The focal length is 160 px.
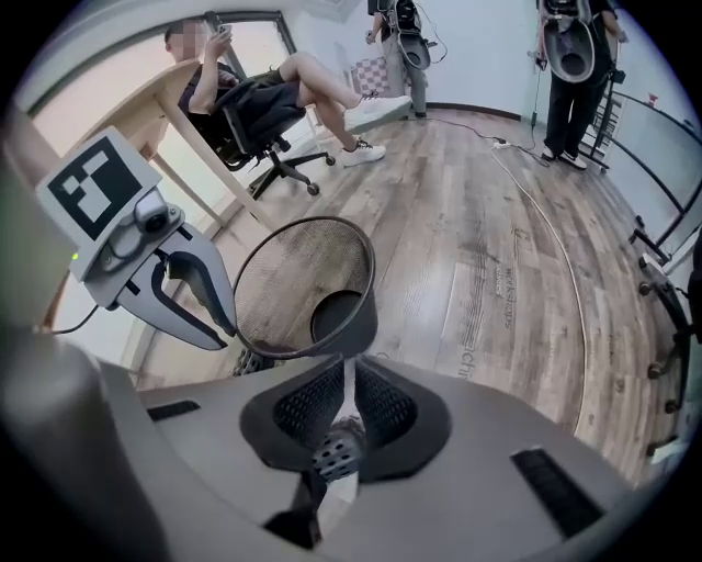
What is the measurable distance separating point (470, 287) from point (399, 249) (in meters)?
0.241

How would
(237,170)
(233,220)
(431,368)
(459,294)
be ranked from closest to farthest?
(431,368)
(459,294)
(237,170)
(233,220)

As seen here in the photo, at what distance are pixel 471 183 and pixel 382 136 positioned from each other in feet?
3.317

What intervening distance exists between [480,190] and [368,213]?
0.530 metres

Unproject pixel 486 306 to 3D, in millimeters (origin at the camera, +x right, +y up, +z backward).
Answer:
(356, -74, -364)

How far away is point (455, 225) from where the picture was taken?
516mm

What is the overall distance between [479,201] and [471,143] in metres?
0.802

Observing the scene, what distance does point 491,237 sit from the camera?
455 mm

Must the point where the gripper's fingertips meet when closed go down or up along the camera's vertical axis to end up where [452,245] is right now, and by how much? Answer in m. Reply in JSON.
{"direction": "up", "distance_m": 0.160}

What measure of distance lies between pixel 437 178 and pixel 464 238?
0.408 metres

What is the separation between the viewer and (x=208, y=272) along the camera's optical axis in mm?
128

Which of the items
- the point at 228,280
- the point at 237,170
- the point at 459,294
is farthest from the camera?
the point at 237,170

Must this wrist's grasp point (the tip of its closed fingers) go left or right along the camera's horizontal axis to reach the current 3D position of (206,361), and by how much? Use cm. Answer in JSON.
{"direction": "left", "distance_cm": 56.3}

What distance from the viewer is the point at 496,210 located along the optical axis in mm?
505

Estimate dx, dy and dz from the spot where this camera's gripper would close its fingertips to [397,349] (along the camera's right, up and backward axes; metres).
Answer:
(0.120, -0.121, -0.274)

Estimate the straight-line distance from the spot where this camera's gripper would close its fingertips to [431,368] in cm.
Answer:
33.8

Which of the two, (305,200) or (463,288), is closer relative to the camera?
(463,288)

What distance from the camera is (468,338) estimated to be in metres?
0.343

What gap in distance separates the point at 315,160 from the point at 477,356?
1.549 meters

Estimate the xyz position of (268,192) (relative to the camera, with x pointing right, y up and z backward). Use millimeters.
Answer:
(-618, 639, -1076)

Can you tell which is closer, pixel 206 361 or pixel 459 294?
pixel 459 294

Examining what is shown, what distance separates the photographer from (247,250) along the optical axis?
0.763m

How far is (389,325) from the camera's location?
0.415 m

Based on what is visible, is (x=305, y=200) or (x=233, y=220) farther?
(x=233, y=220)

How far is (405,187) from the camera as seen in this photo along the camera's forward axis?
69.3 cm

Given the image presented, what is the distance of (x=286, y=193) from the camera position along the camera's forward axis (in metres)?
0.963

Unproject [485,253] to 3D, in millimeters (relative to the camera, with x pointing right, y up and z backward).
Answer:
(422, 81, -437)
